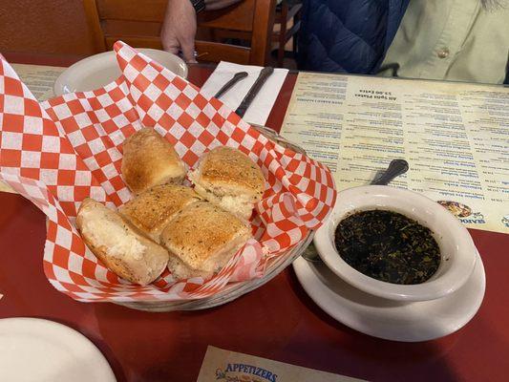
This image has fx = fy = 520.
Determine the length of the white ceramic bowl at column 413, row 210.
12.3 cm.

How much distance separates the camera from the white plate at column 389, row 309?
40.1 cm.

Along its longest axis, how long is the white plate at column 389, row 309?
12.9 cm.

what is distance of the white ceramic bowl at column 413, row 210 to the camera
44.4 cm.

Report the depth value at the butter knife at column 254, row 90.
65.4 cm.

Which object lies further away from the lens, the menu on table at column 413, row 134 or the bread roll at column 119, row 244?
The menu on table.

